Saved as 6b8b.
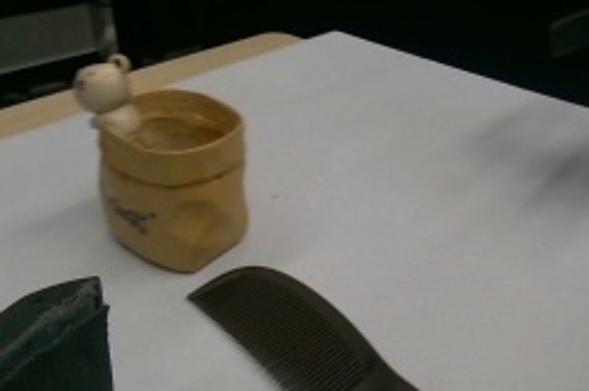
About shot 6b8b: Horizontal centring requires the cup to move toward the right.
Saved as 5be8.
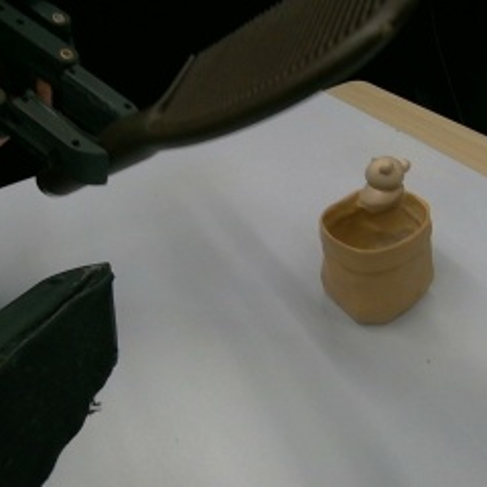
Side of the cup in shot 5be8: right.
